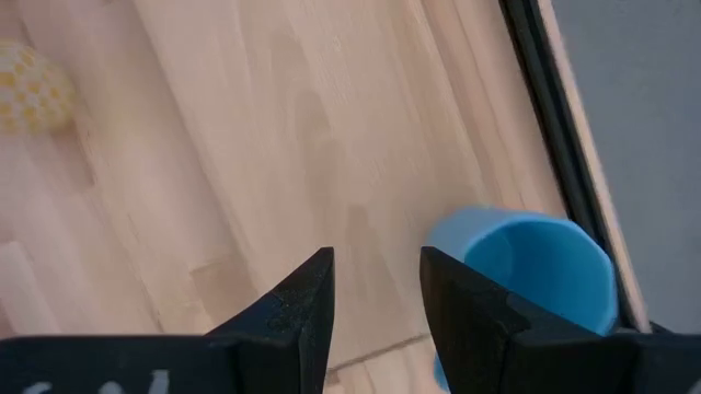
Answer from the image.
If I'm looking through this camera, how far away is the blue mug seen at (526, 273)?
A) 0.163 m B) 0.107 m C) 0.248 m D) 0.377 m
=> C)
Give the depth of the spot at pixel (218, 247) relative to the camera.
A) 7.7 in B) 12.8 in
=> B)
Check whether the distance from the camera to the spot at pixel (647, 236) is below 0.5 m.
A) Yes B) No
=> B)
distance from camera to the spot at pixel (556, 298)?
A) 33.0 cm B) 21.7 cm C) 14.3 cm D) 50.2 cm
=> B)
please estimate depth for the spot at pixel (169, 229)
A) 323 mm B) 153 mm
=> A)
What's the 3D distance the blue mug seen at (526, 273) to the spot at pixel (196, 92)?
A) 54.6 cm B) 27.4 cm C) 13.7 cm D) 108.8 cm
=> B)
